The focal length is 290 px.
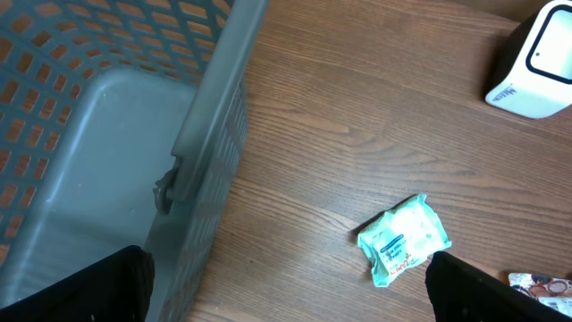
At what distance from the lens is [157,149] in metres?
0.389

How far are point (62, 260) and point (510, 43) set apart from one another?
2.195ft

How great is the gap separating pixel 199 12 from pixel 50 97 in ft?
0.724

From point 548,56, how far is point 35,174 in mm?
650

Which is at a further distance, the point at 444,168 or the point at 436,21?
the point at 436,21

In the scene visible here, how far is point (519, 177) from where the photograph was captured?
403mm

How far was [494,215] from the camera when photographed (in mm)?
394

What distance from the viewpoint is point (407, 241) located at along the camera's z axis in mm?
366

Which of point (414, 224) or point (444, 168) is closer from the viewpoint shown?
point (414, 224)

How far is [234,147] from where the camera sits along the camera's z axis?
32.9cm

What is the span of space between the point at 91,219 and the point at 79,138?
0.364ft

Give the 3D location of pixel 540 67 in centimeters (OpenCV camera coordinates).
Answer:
(31.6, -11.8, 35.9)

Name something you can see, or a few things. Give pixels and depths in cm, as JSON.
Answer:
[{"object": "grey basket", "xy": [106, 134], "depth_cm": 39.1}]

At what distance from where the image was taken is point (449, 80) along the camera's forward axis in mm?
428

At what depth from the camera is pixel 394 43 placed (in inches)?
17.29

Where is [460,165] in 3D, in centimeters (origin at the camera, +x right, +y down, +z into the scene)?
(24.4, 0.5, 40.6)

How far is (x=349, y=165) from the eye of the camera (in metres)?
0.407

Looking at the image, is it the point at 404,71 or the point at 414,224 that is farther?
the point at 404,71
